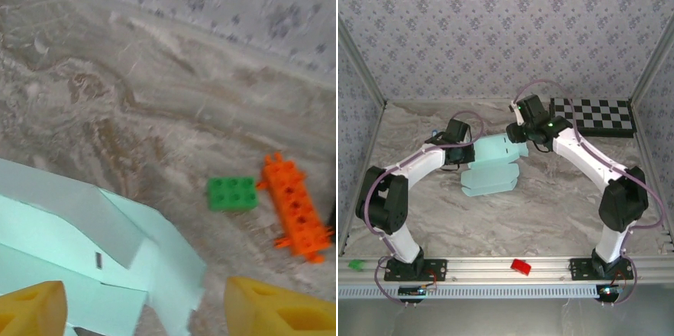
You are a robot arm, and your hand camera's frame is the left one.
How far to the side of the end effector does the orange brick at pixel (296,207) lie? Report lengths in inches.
6.2 inches right.

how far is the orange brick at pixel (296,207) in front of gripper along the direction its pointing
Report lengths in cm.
19.5 centimetres.

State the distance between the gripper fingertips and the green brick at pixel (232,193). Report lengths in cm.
23.6 centimetres.

